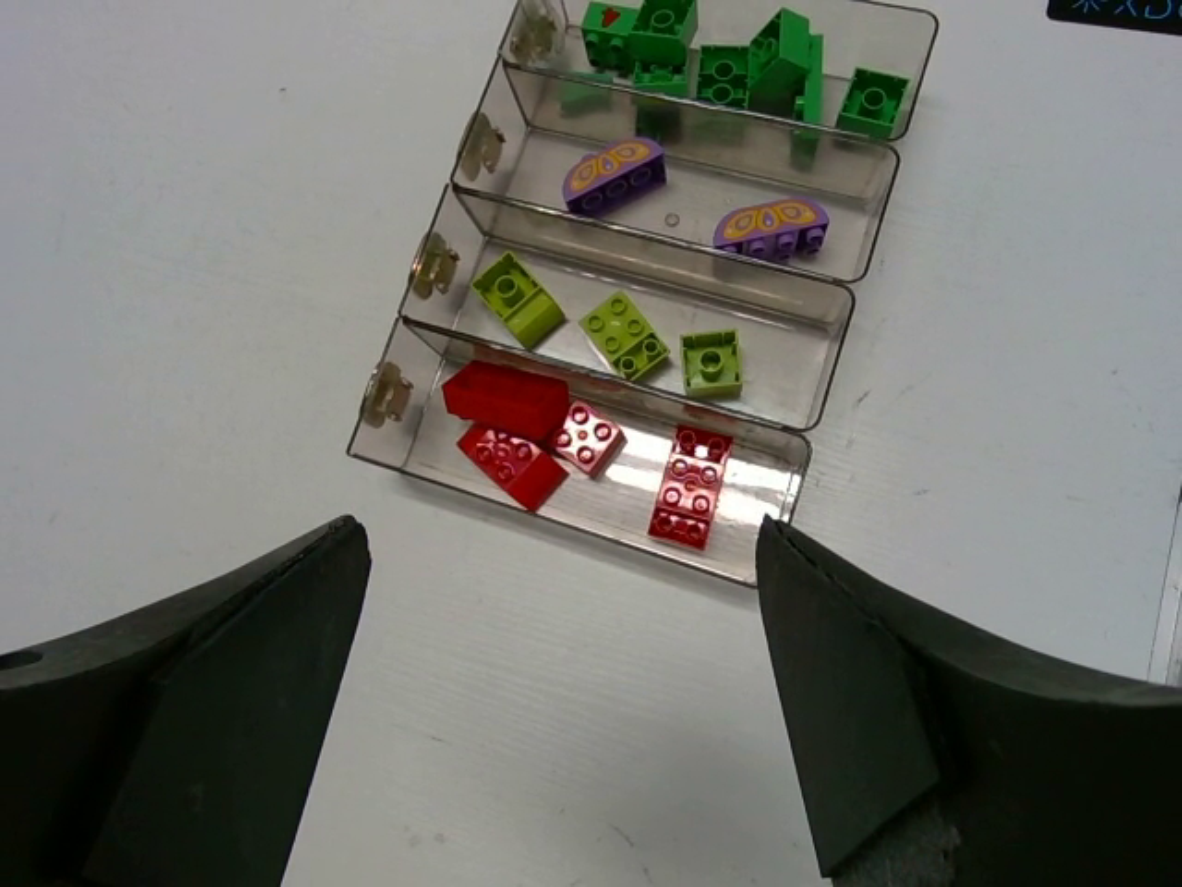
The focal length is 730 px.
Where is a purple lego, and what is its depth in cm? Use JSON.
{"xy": [625, 170], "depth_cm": 41.5}
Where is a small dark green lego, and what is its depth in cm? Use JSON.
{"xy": [872, 106], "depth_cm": 42.1}
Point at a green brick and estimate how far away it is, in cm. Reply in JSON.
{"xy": [711, 368], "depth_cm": 41.1}
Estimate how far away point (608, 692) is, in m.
0.401
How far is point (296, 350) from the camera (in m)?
0.468
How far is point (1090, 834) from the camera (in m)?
0.056
